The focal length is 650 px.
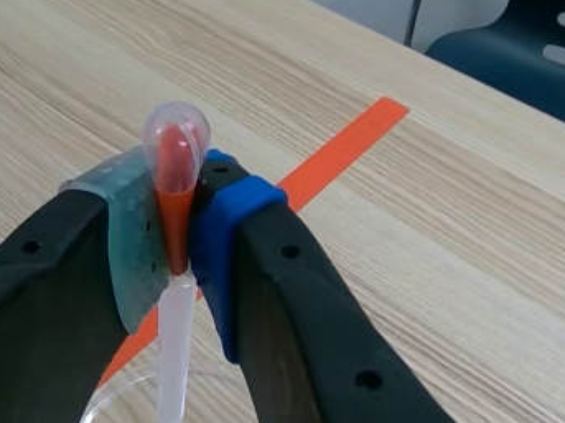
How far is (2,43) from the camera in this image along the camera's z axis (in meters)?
0.399

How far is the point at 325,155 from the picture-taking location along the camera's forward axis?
1.214 ft

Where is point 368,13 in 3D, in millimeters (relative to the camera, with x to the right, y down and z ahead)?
(149, -346, 1114)

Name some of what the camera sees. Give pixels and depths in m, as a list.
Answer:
- dropper (173,371): 0.161 m

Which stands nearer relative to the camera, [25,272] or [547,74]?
[25,272]

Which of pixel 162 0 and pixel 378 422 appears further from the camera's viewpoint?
pixel 162 0

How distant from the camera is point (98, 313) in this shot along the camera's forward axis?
0.094m

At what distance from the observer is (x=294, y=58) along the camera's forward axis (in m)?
0.430

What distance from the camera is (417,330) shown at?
0.300 m

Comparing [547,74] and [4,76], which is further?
[547,74]

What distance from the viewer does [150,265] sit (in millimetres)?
109

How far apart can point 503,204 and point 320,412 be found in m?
0.324

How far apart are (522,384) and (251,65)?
24.8cm

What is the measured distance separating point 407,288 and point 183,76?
193 mm

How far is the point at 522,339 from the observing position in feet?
0.998

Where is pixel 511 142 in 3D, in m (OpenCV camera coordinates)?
(0.140, -0.043, 0.401)

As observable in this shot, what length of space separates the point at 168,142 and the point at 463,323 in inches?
9.53

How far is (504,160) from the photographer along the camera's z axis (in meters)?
0.389
